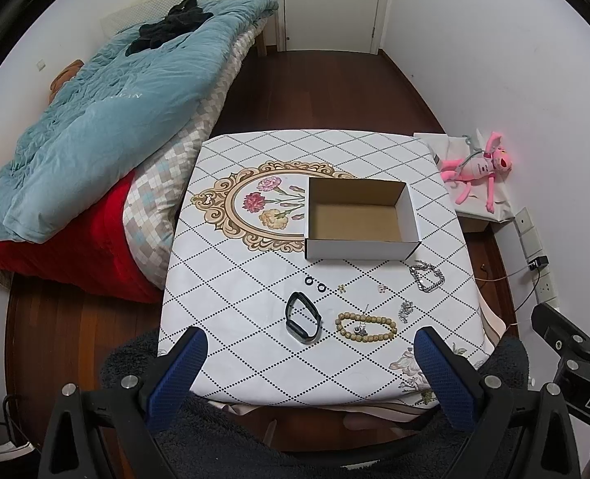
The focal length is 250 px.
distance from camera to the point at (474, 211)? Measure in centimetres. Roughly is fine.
About 74 centimetres
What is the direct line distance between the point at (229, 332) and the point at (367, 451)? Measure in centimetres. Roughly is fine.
About 31 centimetres
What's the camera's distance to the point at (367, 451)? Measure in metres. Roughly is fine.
About 0.29 metres
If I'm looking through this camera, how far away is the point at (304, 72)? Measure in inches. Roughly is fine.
About 62 inches
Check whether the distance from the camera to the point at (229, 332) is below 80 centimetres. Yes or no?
Yes
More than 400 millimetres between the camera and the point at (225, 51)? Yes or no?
Yes
